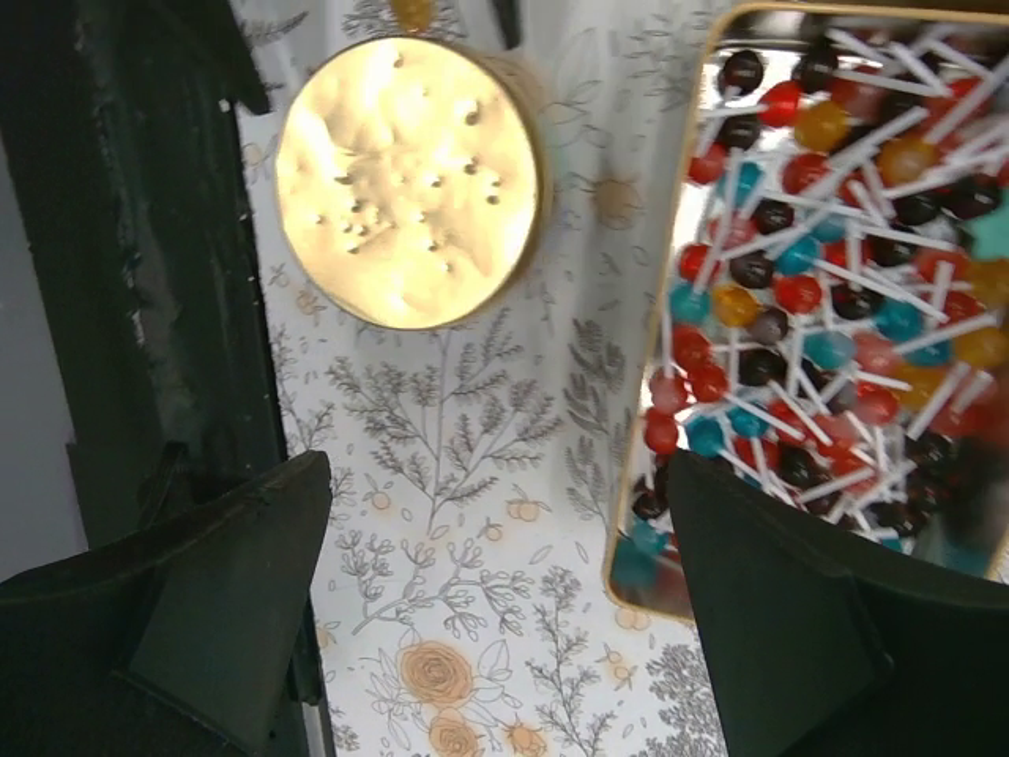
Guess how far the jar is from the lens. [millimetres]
175mm.
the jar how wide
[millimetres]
81mm.
